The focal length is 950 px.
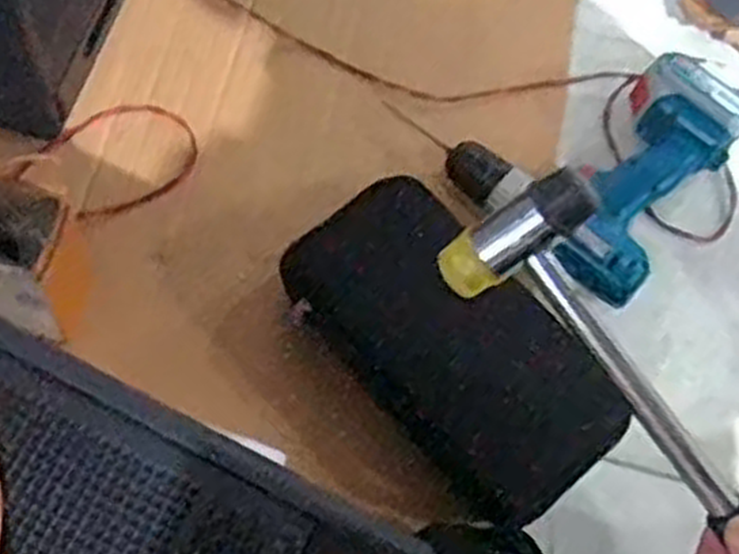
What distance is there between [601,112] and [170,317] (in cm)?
42.3

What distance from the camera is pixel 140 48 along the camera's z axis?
82.4 centimetres

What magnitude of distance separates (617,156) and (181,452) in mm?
565

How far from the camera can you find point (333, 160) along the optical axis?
2.660 feet

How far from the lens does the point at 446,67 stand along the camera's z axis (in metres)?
0.849

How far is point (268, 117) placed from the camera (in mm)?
823

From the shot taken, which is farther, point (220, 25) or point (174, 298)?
point (220, 25)

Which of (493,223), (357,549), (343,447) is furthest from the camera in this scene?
(343,447)

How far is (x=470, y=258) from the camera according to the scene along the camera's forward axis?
38.1cm

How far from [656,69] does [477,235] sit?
0.503 m

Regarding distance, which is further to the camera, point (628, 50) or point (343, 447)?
point (628, 50)

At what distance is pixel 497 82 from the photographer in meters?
0.849

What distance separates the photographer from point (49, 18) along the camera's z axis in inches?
29.85

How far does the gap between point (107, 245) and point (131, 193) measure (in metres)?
0.053

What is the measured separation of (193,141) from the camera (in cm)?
80.9

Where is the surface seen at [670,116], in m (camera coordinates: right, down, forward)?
(0.246, -0.133, 0.804)

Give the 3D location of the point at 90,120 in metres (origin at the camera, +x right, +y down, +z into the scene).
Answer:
(-0.241, -0.135, 0.795)

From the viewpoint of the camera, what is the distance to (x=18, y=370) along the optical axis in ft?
1.368

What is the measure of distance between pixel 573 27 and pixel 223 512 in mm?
622

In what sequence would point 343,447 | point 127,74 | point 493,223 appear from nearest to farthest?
point 493,223
point 343,447
point 127,74

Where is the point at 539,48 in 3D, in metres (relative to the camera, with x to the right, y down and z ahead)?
(0.153, -0.207, 0.865)

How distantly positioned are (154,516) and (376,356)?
13.36 inches
